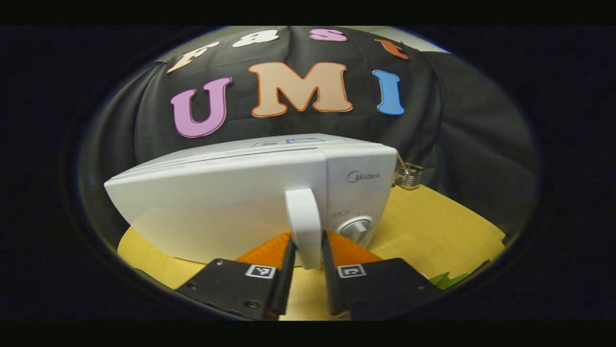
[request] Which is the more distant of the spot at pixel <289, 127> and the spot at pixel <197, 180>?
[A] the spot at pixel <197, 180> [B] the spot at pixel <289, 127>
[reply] [B]
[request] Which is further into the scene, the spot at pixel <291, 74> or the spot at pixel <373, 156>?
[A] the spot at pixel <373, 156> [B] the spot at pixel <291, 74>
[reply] [B]
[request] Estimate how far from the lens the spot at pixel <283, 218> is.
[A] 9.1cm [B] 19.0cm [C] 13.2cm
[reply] [C]
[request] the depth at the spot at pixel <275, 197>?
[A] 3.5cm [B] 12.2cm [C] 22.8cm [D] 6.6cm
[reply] [B]
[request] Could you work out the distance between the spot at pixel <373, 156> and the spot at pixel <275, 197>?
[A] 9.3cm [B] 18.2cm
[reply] [A]
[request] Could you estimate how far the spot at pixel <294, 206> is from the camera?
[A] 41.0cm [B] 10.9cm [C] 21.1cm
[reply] [B]
